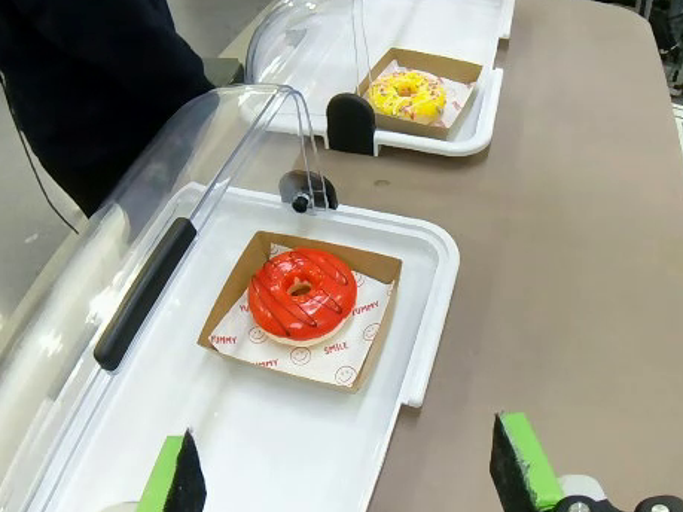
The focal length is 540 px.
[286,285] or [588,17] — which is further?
[588,17]

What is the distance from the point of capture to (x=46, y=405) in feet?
0.81

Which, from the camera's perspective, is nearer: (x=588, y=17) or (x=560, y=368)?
(x=560, y=368)

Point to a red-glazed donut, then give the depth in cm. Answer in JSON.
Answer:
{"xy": [302, 295], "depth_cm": 45.4}

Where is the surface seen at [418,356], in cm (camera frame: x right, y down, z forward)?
(6.1, 7.9, 41.8)

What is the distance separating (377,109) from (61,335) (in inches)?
17.53

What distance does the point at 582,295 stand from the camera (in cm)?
47.2

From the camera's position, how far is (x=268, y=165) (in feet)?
1.97

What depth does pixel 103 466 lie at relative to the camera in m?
0.40

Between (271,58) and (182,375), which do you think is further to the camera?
(271,58)

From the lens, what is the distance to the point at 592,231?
51.7cm

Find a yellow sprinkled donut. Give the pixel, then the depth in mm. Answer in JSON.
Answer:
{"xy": [405, 93], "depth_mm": 630}

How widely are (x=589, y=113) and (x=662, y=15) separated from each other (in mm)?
2043

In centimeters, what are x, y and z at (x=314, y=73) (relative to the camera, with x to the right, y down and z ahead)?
(-2.9, -20.2, 57.2)

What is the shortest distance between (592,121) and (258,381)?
51.8cm

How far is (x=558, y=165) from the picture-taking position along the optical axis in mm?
579

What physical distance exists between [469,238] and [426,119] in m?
0.17

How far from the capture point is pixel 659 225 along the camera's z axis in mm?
516

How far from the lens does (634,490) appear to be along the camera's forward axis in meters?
0.36
